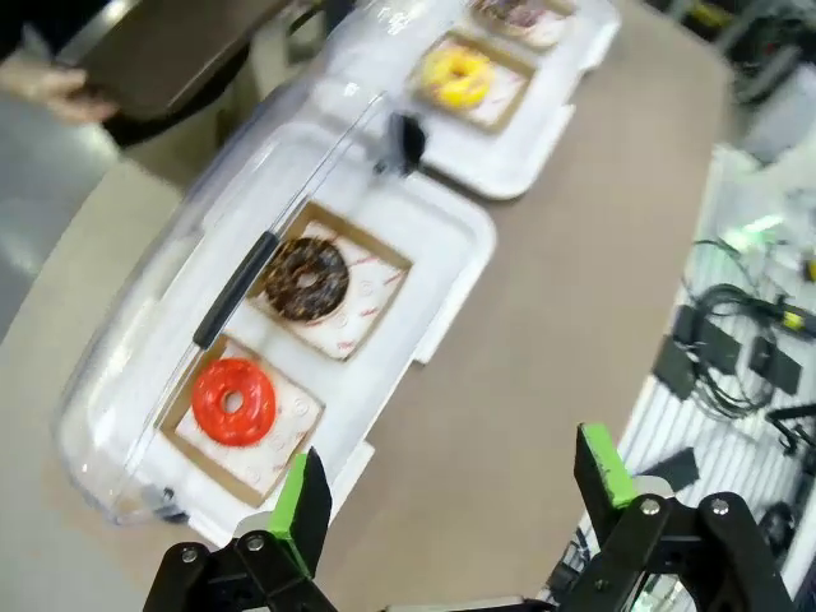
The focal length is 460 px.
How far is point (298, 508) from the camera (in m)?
0.121
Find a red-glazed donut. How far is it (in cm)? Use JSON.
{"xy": [239, 427], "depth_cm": 43.0}
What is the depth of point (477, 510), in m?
0.461
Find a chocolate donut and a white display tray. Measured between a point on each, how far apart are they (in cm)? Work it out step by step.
Chocolate donut: pixel (307, 277), depth ≈ 47.6 cm
White display tray: pixel (446, 235), depth ≈ 51.3 cm
Gap in the image plane ≈ 15.6 cm
Depth gap = 51.3 - 47.6 = 3.7 cm
Distance = √(gap in the image plane² + depth gap²) = √(15.6² + 3.7²) = 16.0 cm
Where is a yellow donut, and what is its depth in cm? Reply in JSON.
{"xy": [457, 75], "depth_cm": 54.4}
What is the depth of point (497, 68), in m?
0.574
